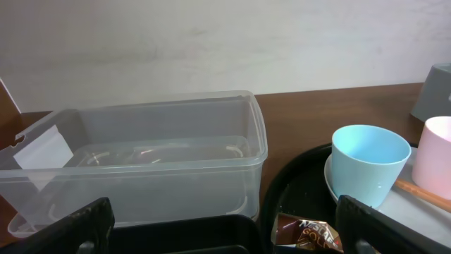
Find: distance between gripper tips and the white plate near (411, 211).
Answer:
Around 11.6 inches, I'd say.
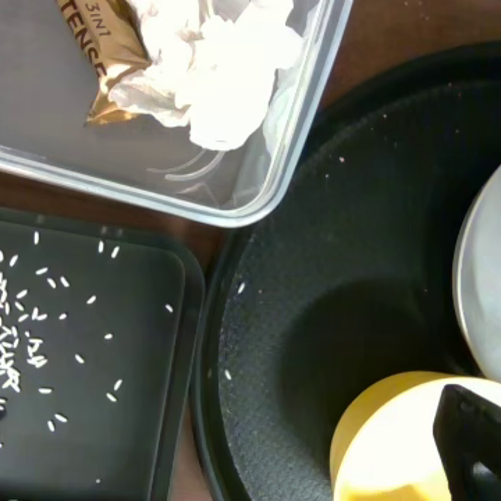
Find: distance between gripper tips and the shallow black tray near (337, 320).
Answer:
Around 7.1 inches, I'd say.
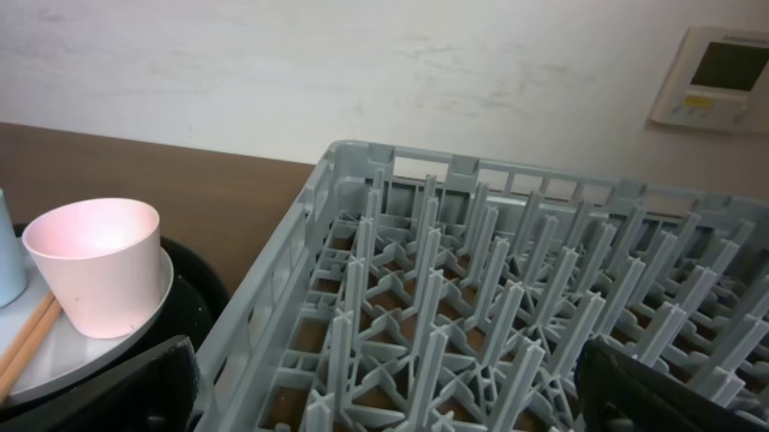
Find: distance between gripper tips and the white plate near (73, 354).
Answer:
Around 11.3 inches, I'd say.
